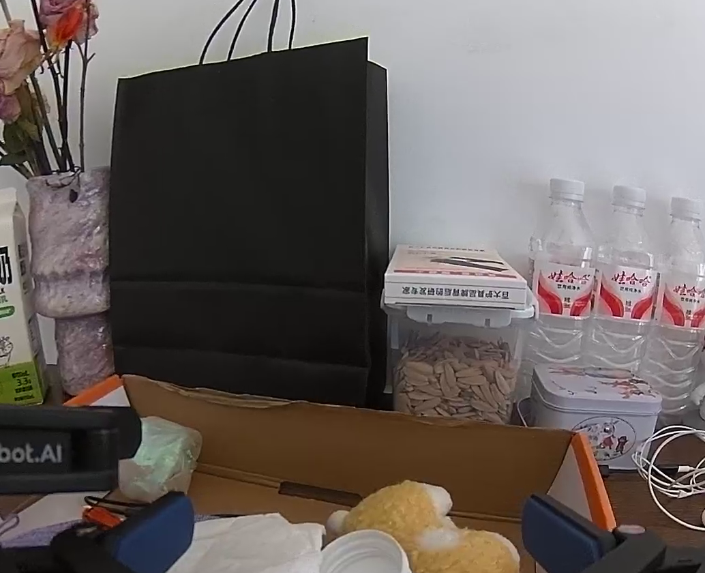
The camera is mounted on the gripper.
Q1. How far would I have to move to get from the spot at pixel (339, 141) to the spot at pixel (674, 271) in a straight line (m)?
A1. They're about 0.319 m apart.

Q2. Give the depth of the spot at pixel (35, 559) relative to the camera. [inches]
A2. I'd estimate 2.7 in.

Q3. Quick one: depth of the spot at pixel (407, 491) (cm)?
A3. Maybe 23.6 cm.

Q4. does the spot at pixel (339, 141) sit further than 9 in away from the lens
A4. Yes

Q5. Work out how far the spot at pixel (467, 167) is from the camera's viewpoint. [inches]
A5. The camera is 18.7 in from the spot at pixel (467, 167).

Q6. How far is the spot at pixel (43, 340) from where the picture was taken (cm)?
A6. It's 53.3 cm away.

